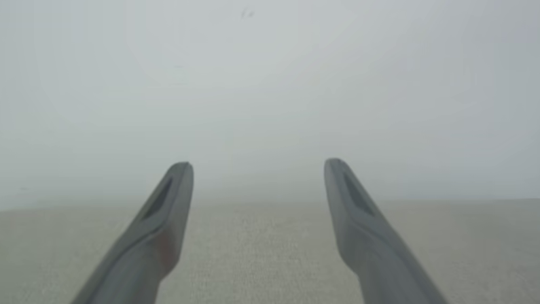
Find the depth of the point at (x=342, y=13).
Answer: 21.9 inches
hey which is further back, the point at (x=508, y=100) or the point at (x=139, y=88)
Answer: the point at (x=508, y=100)
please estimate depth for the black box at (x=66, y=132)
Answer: I can't spot any black box.
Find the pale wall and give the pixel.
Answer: (x=276, y=35)
